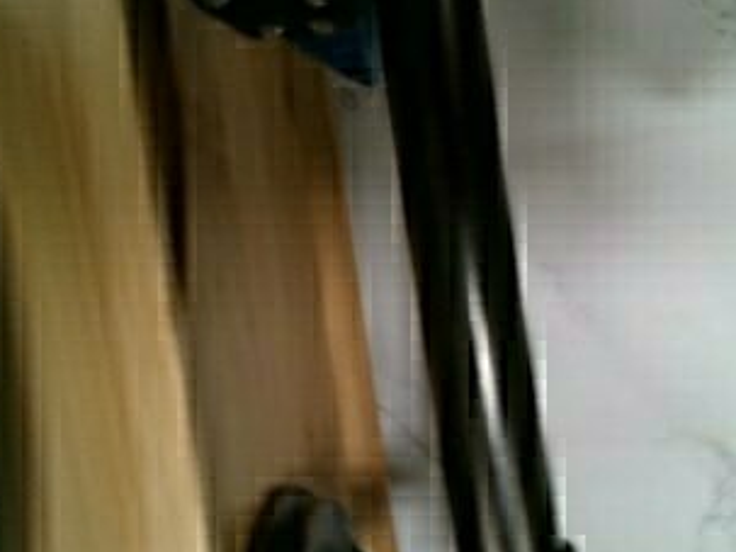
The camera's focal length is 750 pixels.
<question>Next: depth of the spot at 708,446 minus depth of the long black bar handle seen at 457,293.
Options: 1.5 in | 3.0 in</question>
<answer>3.0 in</answer>
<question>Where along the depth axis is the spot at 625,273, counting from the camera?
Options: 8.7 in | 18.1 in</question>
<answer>8.7 in</answer>
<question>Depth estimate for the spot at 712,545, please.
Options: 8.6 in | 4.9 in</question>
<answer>8.6 in</answer>
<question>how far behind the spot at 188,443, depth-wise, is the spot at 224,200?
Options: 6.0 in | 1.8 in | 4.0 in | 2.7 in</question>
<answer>1.8 in</answer>
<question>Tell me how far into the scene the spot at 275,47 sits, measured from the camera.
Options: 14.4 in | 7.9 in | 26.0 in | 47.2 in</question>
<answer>7.9 in</answer>
